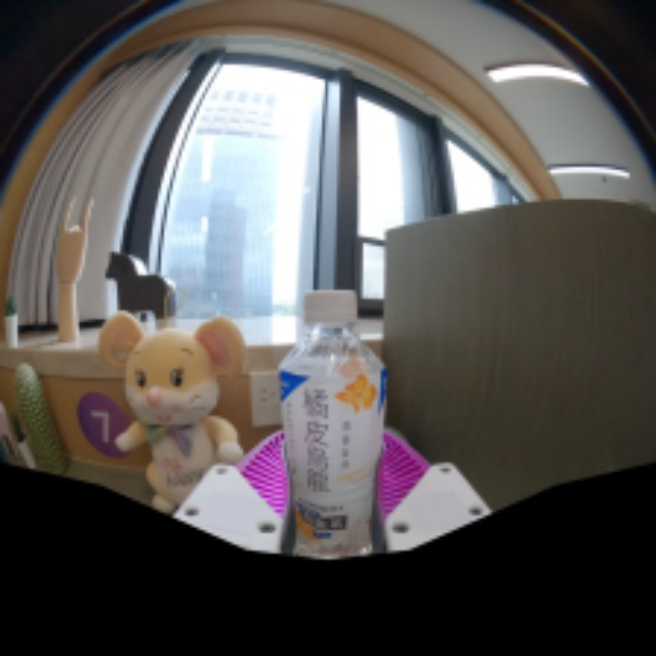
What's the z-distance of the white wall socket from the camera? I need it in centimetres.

Depth: 36.1 cm.

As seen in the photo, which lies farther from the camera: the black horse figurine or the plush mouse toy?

Looks like the black horse figurine.

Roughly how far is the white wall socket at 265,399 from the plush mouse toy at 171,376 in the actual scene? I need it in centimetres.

About 16.2 cm, straight-line.

